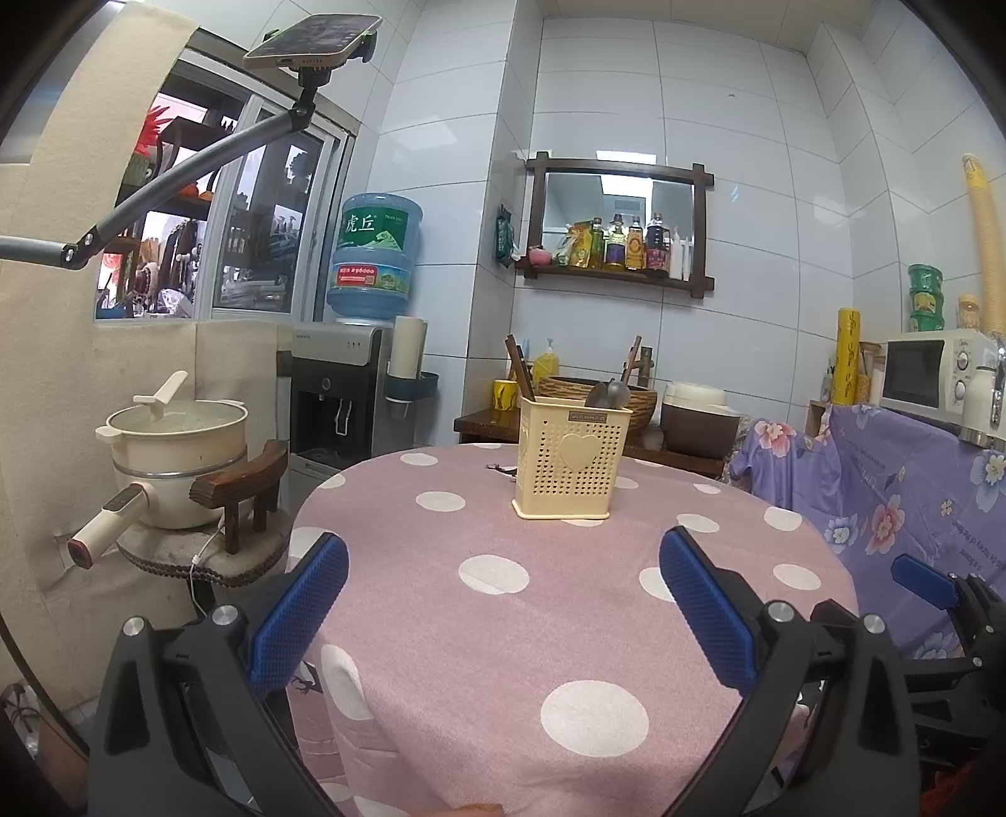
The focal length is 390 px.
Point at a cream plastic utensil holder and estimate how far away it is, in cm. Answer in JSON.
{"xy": [571, 446], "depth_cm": 48.4}
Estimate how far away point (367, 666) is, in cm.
21.3
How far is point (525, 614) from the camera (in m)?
0.297
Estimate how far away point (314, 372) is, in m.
1.013
